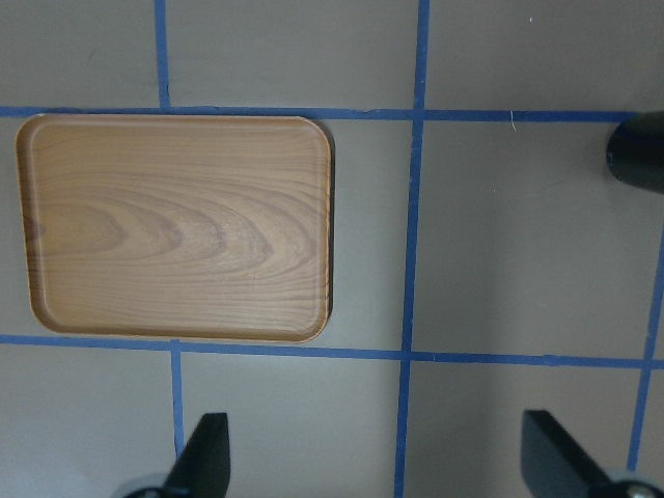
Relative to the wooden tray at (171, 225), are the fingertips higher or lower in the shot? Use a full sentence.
The fingertips are lower in the shot.
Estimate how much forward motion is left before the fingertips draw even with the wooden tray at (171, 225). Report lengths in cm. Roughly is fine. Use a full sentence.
The fingertips would draw level with the wooden tray at (171, 225) after a forward move of 33cm.
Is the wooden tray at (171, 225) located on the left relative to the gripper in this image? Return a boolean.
True
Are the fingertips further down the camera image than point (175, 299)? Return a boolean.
True.
